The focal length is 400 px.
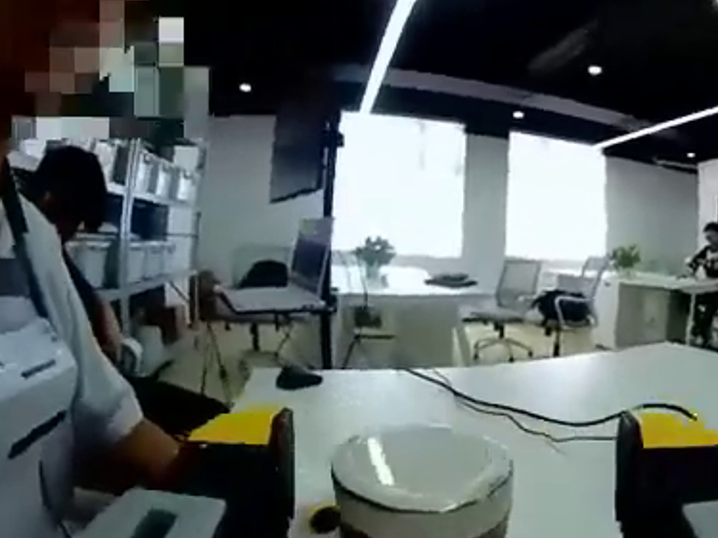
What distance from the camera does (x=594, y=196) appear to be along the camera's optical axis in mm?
5053

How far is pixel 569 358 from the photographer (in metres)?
0.932

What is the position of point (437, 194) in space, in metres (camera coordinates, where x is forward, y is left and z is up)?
(5.020, -0.993, 0.954)

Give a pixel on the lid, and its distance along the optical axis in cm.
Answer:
[422,493], 10.5 cm

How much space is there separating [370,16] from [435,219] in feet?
8.891

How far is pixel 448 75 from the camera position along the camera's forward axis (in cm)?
393.3

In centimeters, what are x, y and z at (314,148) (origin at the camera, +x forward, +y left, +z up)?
(108.9, 13.0, 33.0)

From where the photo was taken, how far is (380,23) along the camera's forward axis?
308.9 cm

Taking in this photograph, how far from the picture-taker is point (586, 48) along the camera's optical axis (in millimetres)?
2952

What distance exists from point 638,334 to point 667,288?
608 mm

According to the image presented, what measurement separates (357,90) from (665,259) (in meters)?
4.946

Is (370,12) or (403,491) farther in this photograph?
(370,12)

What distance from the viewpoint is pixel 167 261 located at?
3.013 metres

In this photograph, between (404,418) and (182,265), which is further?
(182,265)

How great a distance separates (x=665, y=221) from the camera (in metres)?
4.700

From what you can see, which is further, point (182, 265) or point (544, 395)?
point (182, 265)

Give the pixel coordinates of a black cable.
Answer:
[573, 420]

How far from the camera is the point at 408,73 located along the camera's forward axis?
13.177 ft

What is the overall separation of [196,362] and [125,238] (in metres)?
1.245
